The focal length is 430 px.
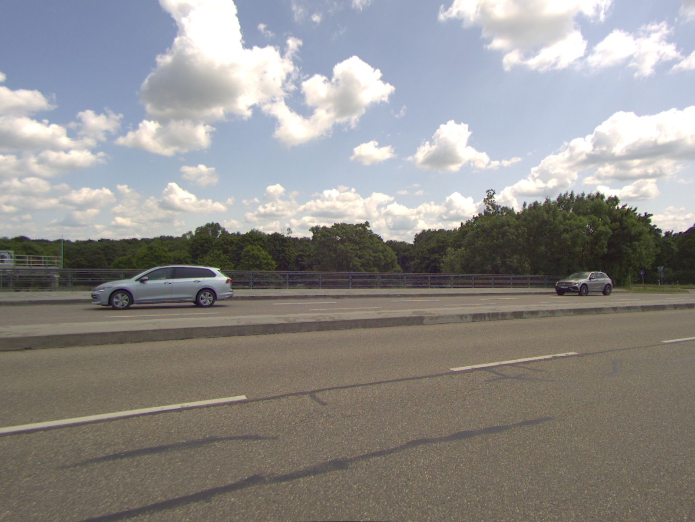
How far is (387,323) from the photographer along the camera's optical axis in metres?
9.36

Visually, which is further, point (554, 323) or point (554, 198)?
point (554, 198)

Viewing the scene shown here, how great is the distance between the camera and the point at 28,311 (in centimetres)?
1161

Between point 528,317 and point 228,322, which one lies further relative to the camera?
point 528,317

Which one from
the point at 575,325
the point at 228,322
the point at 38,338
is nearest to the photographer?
the point at 38,338

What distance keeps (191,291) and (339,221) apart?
62479 mm

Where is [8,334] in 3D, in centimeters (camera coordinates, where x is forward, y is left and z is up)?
(642, 509, -106)

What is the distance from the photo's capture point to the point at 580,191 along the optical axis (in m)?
45.8

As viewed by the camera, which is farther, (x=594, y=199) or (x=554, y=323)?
(x=594, y=199)

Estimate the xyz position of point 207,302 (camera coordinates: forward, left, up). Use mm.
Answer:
(15289, 5015, -1418)

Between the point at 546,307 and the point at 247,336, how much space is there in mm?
9256

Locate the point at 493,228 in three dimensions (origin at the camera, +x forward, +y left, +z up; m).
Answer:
(39.33, -13.45, 2.91)

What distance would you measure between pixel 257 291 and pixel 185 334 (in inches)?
345

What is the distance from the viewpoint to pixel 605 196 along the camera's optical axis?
149ft

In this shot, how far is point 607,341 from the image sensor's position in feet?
26.8

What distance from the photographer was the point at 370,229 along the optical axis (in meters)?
76.0

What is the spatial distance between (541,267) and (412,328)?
4237 centimetres

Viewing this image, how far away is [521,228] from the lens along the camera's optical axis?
38683 mm

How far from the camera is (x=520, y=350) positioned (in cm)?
705

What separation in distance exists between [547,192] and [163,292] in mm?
43278

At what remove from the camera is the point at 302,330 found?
825cm

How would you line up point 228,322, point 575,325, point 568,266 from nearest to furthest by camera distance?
point 228,322, point 575,325, point 568,266

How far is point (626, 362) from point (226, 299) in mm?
13622
